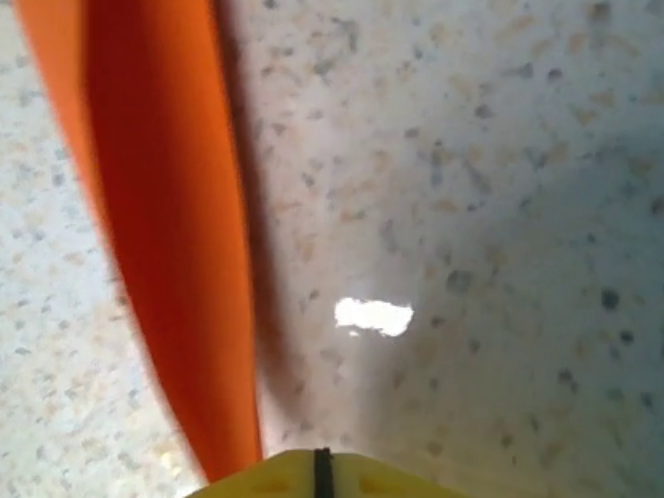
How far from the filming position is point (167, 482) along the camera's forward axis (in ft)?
0.45

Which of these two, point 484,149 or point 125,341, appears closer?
point 484,149

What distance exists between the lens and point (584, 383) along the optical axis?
0.08 m

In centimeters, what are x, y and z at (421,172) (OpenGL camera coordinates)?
(1.1, 1.0, -7.9)

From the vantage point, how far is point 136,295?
0.10 metres

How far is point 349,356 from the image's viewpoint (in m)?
0.10

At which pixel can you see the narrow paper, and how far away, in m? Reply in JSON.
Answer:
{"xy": [162, 149], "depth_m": 0.093}

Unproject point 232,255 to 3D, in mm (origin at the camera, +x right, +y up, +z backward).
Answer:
(-15, -1, -94)

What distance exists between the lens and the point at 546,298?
0.07m

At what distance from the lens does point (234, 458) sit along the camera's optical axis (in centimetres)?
10.1

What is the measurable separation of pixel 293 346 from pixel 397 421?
2.0 cm

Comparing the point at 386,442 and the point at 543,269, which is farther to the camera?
the point at 386,442

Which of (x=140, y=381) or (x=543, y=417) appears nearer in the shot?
(x=543, y=417)

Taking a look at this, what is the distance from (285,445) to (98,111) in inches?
2.52

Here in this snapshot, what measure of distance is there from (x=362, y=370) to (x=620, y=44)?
0.06m

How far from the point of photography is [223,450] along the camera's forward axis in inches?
3.98

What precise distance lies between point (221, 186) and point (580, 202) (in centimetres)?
4.9

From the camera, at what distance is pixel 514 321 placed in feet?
0.26

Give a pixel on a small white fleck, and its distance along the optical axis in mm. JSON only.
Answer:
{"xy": [372, 317], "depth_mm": 90}
